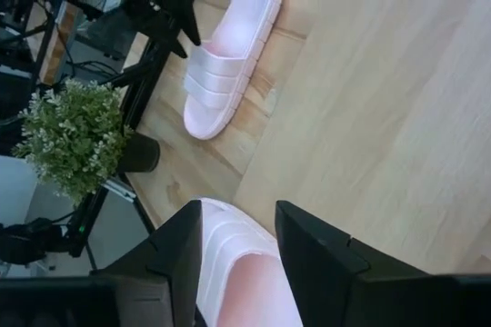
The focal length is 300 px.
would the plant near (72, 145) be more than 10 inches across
no

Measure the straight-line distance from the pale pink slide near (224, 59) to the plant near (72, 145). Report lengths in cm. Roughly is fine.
approx. 24 centimeters

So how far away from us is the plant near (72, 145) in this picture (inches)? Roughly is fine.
approx. 16 inches

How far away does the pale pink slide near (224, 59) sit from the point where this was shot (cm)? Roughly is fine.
approx. 37 centimeters

